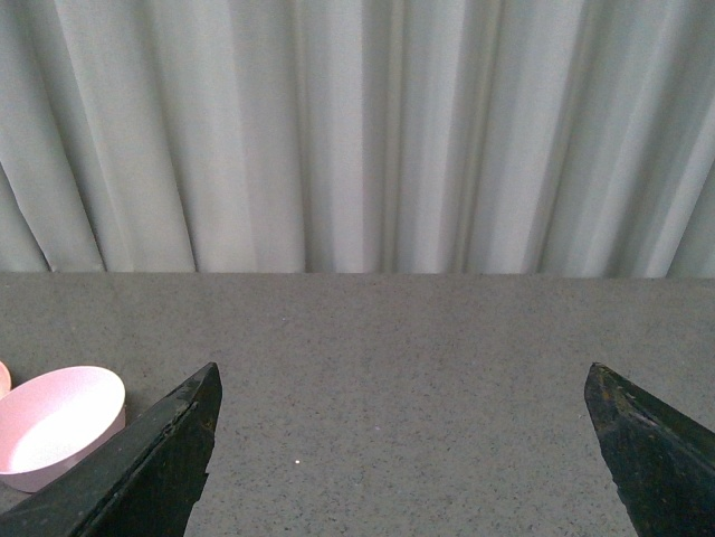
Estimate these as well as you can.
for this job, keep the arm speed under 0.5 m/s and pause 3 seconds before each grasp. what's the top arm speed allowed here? 0.5 m/s
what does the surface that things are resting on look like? it's a flat, dark grey surface with a fine speckled texture.
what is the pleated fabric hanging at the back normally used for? blocking light or giving privacy
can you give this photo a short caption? a pink, open-topped container sits off to the left of a mostly empty surface, between two dark gripper fingers and a curtain.
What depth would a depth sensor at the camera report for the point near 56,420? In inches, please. The distance from the camera to the point near 56,420 comes out to 17.2 inches.
